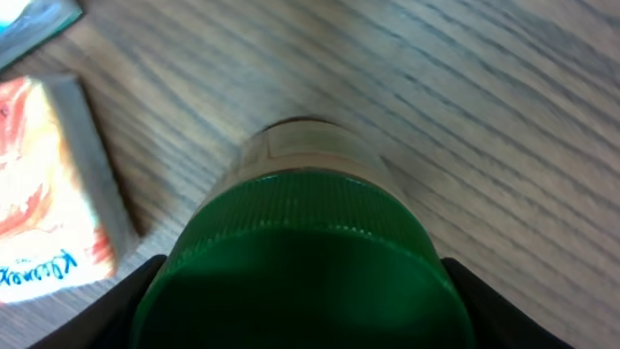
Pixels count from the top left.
Q1. remaining end effector advance to the orange snack packet at 39,223, in inches? Number only.
A1. 1.2

Q2. Would you say the orange snack packet at 39,223 is left or right of the gripper?
A2. left

